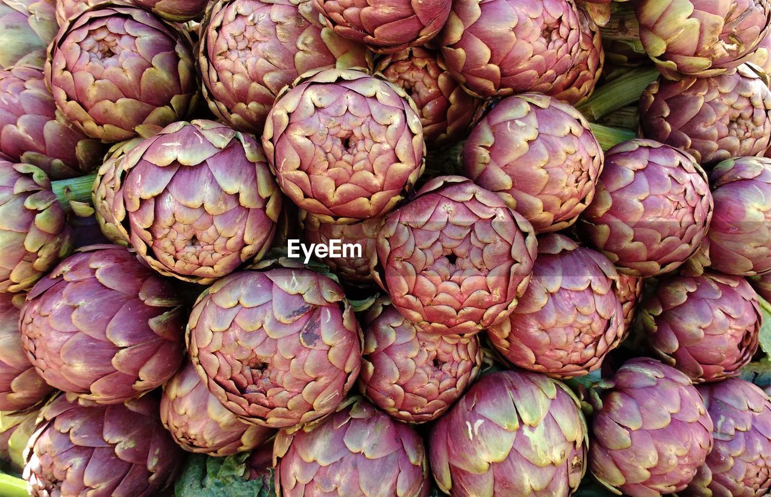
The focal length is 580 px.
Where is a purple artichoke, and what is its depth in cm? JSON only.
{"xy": [188, 207], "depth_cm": 27.5}
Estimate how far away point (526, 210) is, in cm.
29.8
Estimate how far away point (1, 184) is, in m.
0.317
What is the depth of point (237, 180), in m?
0.285
